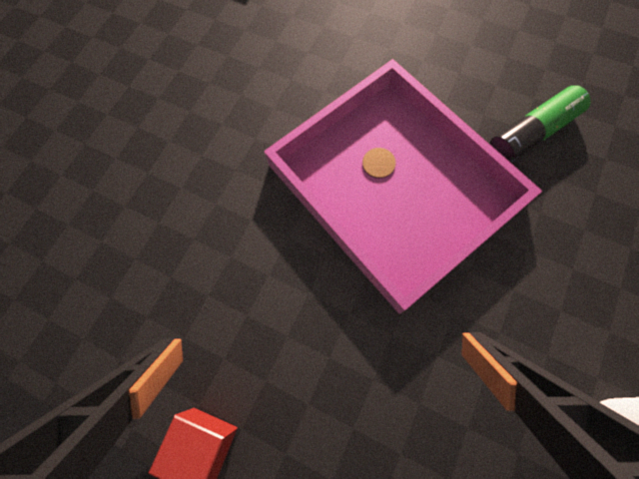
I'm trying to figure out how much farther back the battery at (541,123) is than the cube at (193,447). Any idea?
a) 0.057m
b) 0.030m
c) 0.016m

a

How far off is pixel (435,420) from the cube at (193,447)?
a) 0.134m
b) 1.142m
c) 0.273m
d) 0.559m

a

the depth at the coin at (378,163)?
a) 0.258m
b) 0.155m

a

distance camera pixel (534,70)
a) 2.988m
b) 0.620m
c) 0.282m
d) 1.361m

c

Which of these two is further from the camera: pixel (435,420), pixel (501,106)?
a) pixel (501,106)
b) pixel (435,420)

a

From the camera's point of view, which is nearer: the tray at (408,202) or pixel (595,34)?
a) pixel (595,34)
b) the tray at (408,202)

b

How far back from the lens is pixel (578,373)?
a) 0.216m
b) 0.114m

a

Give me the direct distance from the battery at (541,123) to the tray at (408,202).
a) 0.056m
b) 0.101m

b

